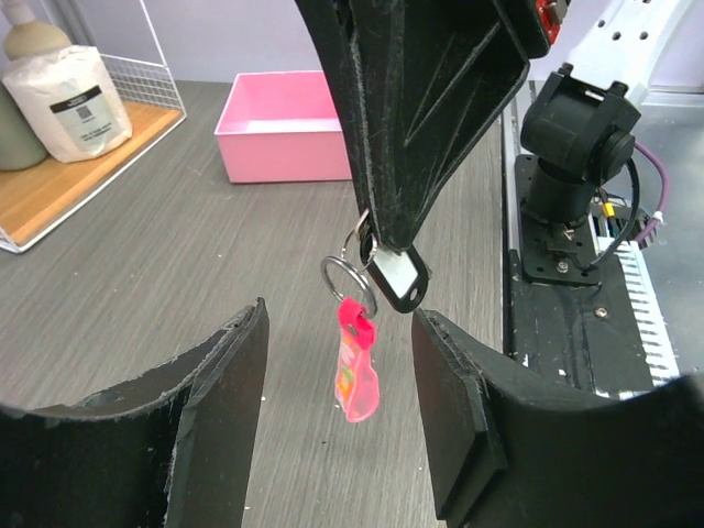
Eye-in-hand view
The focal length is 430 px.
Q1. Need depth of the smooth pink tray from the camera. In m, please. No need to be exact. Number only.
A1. 0.49

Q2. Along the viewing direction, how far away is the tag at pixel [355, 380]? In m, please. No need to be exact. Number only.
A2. 0.21

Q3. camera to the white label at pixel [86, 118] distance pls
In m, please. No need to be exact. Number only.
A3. 0.53

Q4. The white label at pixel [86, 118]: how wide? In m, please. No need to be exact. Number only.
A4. 0.06

